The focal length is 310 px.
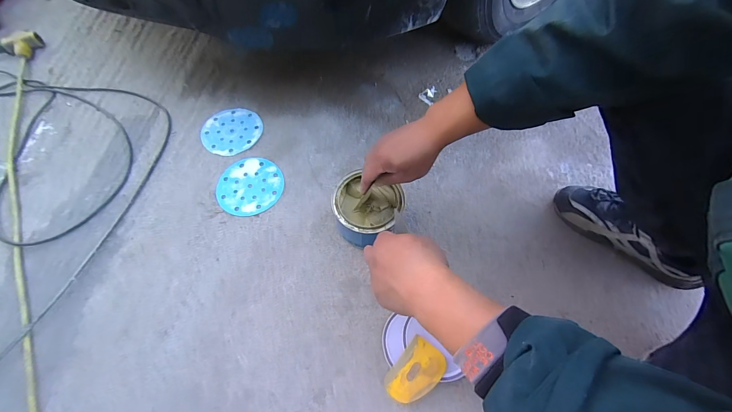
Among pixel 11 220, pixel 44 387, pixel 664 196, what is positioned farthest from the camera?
pixel 11 220

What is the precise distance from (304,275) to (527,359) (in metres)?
0.439

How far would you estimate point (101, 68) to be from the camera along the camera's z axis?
2.872 ft

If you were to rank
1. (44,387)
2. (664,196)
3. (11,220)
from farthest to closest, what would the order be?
(11,220) → (44,387) → (664,196)

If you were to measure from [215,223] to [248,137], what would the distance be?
0.747 feet

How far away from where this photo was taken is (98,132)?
764mm

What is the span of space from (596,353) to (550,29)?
299mm

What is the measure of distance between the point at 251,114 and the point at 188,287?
1.413 ft

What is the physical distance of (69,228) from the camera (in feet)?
2.122

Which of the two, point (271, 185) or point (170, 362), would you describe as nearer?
point (170, 362)

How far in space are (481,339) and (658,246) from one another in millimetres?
479

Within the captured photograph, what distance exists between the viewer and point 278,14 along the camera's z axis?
620mm

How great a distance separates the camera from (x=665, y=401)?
204 mm

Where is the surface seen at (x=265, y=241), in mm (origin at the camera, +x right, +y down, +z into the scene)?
(-203, 72, 629)

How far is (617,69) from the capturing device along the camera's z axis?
31.3 cm

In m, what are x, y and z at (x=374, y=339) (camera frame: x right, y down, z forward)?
(0.016, 0.236, 0.545)

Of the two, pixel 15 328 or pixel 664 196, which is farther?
pixel 15 328

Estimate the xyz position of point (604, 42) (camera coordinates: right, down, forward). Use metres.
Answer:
(0.229, -0.157, 0.297)

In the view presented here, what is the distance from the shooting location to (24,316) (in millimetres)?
559

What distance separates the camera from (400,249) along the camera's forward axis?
1.096 ft

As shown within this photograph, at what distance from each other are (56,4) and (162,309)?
114.6cm

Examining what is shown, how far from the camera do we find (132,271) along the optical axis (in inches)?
23.69

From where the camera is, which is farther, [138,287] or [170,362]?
[138,287]
